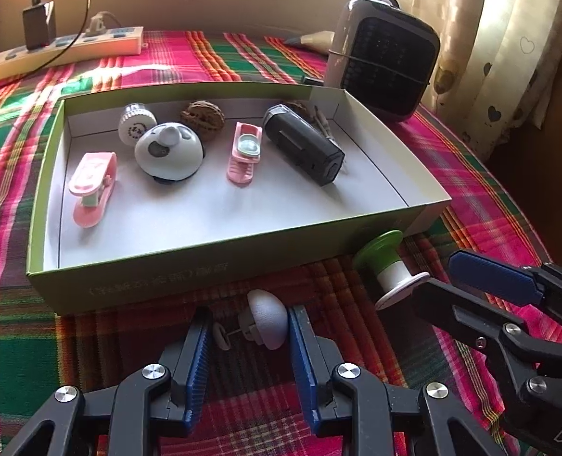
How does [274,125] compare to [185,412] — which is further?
[274,125]

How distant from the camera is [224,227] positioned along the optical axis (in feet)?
0.522

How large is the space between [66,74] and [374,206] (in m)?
0.356

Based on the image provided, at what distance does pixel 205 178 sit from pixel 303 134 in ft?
0.236

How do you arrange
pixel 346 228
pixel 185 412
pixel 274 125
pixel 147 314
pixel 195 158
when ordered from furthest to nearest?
pixel 274 125
pixel 195 158
pixel 346 228
pixel 147 314
pixel 185 412

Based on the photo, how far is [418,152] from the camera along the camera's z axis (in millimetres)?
297

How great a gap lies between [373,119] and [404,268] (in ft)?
0.472

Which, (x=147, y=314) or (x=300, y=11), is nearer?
(x=147, y=314)

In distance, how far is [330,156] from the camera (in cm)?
18.6

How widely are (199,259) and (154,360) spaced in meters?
0.048

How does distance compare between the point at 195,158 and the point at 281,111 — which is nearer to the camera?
the point at 195,158

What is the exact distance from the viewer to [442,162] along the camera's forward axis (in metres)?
0.306

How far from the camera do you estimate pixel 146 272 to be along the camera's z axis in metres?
0.102

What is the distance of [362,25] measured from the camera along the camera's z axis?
0.775 feet

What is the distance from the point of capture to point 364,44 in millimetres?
251

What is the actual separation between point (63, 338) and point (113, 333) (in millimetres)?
25

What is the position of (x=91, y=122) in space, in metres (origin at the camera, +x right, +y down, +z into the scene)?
(-0.134, -0.079, 0.173)

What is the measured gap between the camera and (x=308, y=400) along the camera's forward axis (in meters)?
0.074

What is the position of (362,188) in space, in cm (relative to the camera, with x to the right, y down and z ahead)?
(6.1, -3.0, 21.6)

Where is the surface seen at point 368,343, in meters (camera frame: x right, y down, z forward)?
(0.046, 0.058, 0.139)

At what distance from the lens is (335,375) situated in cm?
7.7

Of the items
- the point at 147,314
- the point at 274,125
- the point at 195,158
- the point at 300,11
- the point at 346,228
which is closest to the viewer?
the point at 147,314

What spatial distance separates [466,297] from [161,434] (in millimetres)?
116
